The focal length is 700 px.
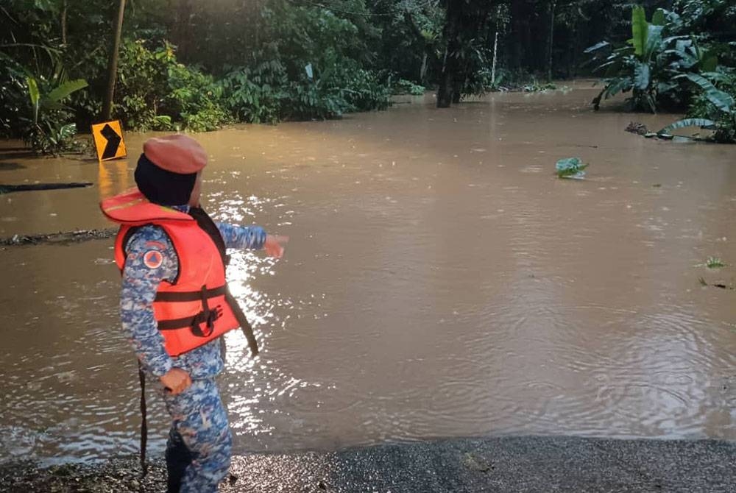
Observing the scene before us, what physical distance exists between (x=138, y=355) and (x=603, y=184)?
7814 mm

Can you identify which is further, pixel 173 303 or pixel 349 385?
pixel 349 385

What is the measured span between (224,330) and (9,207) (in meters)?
6.58

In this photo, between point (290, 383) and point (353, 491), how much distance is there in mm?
1127

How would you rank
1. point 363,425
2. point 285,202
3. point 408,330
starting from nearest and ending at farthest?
point 363,425, point 408,330, point 285,202

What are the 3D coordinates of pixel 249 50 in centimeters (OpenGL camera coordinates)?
(-322, 532, -1911)

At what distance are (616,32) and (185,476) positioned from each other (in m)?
43.6

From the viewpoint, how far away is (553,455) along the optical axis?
113 inches

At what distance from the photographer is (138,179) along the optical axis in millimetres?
2223

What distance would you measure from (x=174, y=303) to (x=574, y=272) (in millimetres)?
3938

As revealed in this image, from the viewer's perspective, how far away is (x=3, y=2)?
450 inches

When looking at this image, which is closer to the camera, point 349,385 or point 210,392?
point 210,392

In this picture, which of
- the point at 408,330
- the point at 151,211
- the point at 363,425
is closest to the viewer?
the point at 151,211

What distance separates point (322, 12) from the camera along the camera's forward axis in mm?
20734

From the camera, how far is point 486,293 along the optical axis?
199 inches

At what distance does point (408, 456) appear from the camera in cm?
287

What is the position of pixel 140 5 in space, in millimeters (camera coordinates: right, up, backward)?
(-5145, 5462, -15969)

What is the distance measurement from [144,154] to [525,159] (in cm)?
948

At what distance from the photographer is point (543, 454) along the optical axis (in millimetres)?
2881

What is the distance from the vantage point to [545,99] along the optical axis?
2573 centimetres

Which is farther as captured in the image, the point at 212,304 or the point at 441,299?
the point at 441,299

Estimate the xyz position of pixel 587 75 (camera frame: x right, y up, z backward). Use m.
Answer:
(13.55, 10.56, -43.47)

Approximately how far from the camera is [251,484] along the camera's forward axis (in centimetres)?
268
